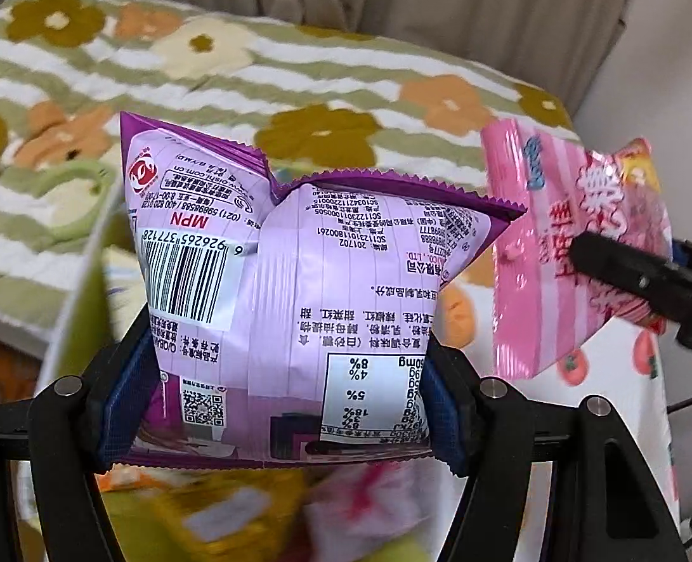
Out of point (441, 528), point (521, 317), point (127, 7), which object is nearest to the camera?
point (521, 317)

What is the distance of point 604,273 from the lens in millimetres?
150

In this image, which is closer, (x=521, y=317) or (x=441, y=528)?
(x=521, y=317)

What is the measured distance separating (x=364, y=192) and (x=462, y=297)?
0.380 m

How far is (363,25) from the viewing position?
111.6cm

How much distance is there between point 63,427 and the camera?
0.184 feet

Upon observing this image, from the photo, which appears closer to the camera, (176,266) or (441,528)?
(176,266)

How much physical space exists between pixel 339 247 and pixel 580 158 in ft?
0.490

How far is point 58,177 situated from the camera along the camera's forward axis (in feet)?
1.889

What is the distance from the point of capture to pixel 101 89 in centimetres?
70.3

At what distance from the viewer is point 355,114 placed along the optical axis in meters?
0.838

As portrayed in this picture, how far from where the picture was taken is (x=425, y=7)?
3.343ft

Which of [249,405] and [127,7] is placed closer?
[249,405]

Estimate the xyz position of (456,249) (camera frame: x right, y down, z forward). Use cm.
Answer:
(2.6, -0.7, 9.0)

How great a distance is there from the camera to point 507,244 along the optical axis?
180mm

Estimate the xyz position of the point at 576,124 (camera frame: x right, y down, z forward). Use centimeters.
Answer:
(89.5, -52.9, 121.0)

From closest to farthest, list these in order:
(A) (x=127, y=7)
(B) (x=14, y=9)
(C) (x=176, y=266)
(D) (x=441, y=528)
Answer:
(C) (x=176, y=266), (D) (x=441, y=528), (B) (x=14, y=9), (A) (x=127, y=7)

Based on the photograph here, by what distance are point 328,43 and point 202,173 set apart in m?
1.084

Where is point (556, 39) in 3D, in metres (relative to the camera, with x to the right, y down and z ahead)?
(0.793, -0.789, 1.049)

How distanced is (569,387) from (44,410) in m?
0.505

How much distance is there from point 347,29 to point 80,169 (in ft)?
3.111

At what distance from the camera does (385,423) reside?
86 millimetres

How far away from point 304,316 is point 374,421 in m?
0.030
